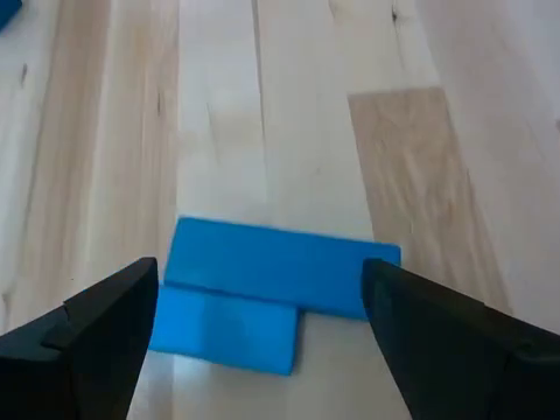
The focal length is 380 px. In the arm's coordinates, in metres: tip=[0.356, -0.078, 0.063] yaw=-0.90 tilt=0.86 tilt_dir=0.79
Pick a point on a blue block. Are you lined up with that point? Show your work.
Blue block: at (226, 330)
Where the gripper would land if lowered straight down: (266, 311)
Error right in the image ≈ -0.014 m
Error up in the image ≈ -0.007 m
Image right, in the arm's axes = (cos(yaw), sin(yaw)) = (cos(-0.90), sin(-0.90)) = (0.622, -0.783)
Image up, in the arm's axes = (-sin(yaw), cos(yaw)) = (0.783, 0.622)
Move = error right × image right + error up × image up = -0.014 × (0.622, -0.783) + (-0.007) × (0.783, 0.622) = (-0.014, 0.007) m
Goal = tip + move = (0.356, -0.078) + (-0.014, 0.007) = (0.342, -0.071) m
Distance to move = √((-0.014)² + 0.007²) = 0.016 m
Lined up (within 0.02 m)? 0.016 < 0.02, so yes
